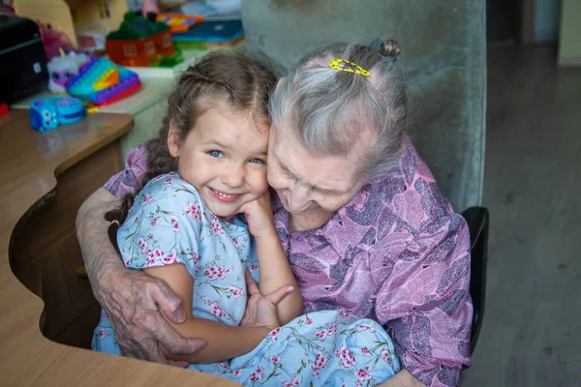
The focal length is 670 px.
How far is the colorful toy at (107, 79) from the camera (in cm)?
224.6
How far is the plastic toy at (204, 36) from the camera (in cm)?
269.3
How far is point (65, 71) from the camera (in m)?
2.326
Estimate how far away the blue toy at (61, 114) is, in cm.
208.0
